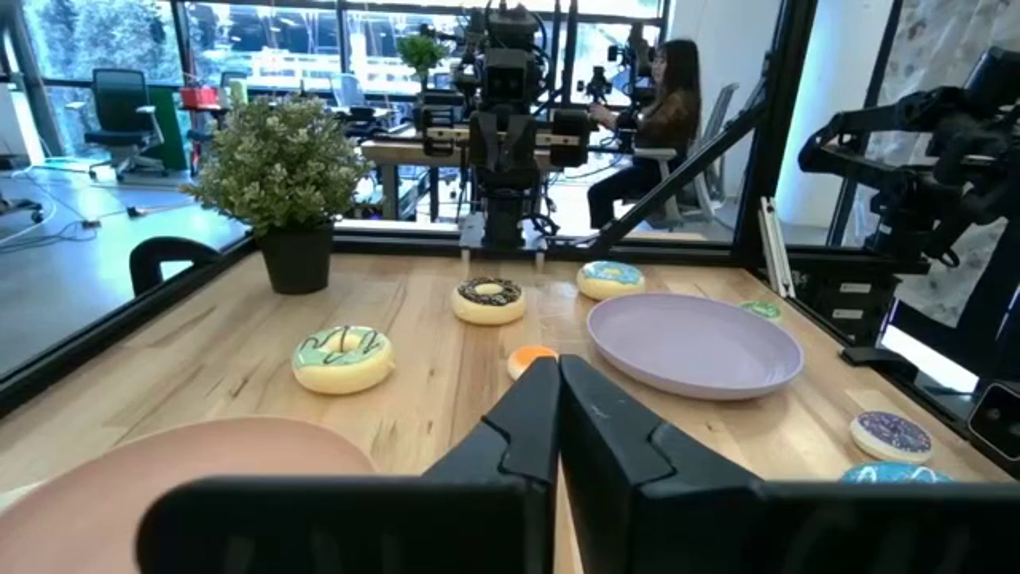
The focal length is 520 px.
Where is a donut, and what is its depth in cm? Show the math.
Location: (341, 364)
Endpoints: (293, 372), (392, 347)
Size in the image = sqrt((392 - 293)^2 + (372 - 347)^2) = 102 px
True size ≈ 7.9 cm
Distance = focal length * true size / size in the image = 520 * 7.9 / 102 = 40.3 cm
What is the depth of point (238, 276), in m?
0.648
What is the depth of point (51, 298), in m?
2.387
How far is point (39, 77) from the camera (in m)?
3.827
